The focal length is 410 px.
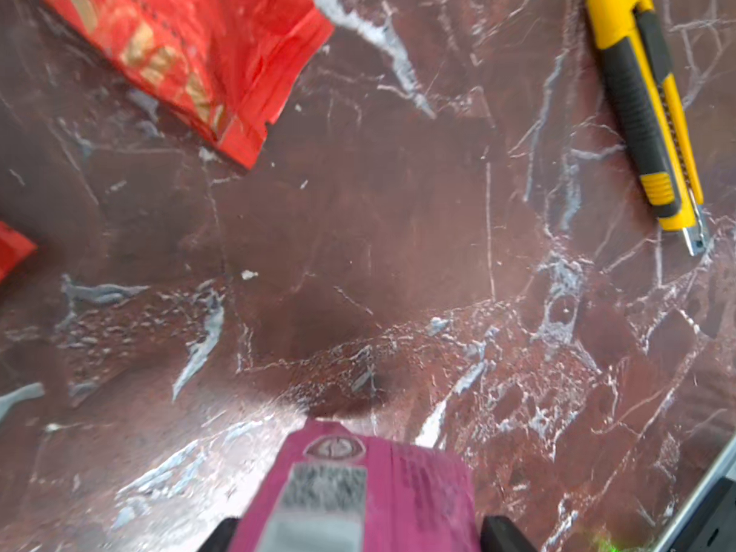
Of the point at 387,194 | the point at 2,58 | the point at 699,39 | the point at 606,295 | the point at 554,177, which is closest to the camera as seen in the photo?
the point at 2,58

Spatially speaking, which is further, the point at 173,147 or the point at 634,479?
the point at 634,479

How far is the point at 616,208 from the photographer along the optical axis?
0.776 feet

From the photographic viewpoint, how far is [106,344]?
0.424 feet

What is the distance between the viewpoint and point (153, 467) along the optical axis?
137 mm

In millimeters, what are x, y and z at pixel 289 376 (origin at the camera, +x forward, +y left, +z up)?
(157, 31, -37)

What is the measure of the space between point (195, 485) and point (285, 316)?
6.6 cm

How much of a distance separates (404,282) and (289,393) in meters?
0.07

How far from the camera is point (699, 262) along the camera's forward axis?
278 millimetres

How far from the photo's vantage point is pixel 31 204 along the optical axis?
4.72 inches

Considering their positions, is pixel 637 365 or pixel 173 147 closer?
pixel 173 147

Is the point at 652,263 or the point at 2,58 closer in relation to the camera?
the point at 2,58

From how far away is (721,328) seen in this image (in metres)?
0.30

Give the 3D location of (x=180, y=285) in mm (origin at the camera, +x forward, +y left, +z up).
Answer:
(138, 64, -3)

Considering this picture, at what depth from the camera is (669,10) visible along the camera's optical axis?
0.807 feet

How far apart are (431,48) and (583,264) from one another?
5.28 inches

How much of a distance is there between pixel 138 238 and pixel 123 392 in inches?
1.90

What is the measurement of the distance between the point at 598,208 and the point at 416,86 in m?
0.13

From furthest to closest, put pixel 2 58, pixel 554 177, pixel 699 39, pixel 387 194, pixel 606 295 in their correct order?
pixel 699 39, pixel 606 295, pixel 554 177, pixel 387 194, pixel 2 58

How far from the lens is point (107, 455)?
5.14 inches

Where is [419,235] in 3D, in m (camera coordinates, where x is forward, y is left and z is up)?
(0.180, -0.022, 0.016)

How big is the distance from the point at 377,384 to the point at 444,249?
0.06 meters

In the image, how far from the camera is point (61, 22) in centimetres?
12.2
